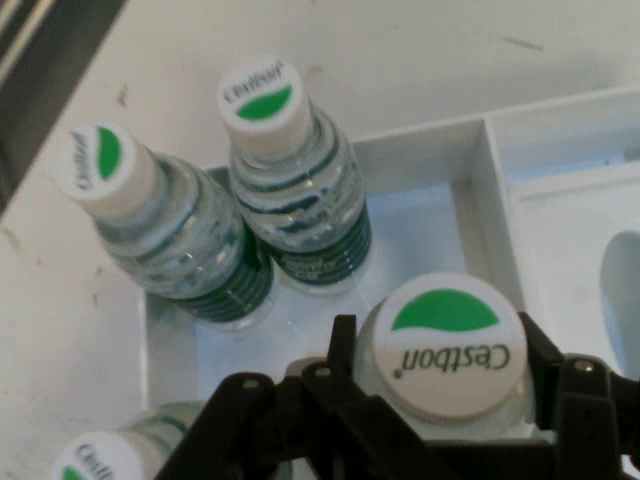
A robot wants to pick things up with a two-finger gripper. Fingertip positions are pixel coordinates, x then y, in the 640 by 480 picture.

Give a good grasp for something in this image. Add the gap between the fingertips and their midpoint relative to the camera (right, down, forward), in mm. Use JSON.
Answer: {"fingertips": [[43, 203], [224, 169]], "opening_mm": 76, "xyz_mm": [-76, -21, 244]}

